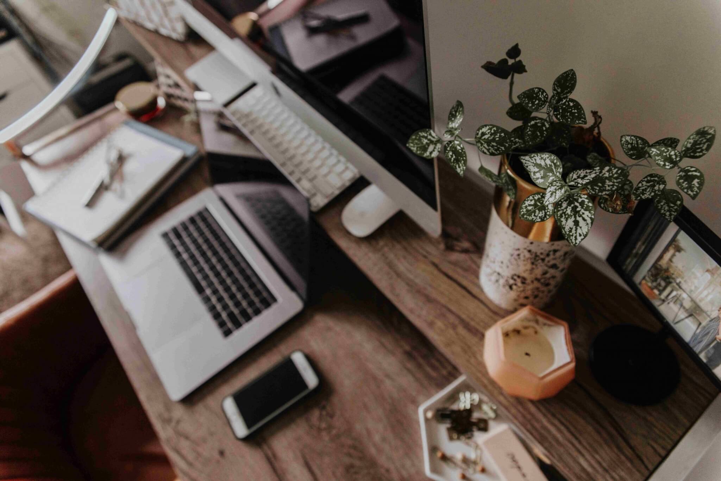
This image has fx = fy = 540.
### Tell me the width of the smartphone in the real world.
In reality, the smartphone is 5.4 centimeters wide.

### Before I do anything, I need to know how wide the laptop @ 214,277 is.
In reality, the laptop @ 214,277 is 31.4 centimeters wide.

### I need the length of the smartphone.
From one end to the other, the smartphone is roughly 12.7 centimeters.

